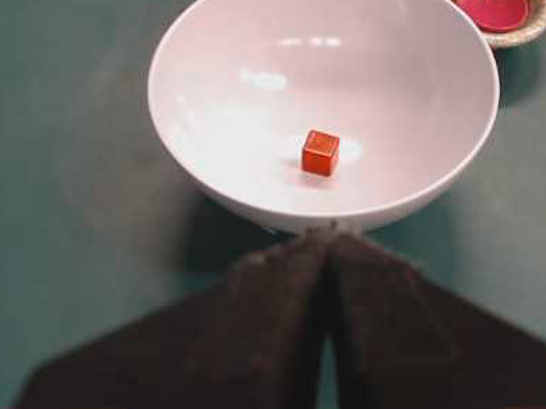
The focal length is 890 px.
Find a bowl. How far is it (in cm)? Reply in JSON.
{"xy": [215, 46], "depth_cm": 41.9}
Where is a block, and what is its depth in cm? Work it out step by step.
Location: (319, 152)
Edges: (314, 173), (326, 133)
Apparent size = sqrt((326 - 314)**2 + (173 - 133)**2) = 42 px
Actual size ~ 2.0 cm
Depth = focal length * actual size / apparent size = 890 * 2.0 / 42 = 42.4 cm
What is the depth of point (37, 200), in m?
0.423
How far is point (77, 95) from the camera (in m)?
0.463
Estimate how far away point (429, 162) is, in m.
0.405
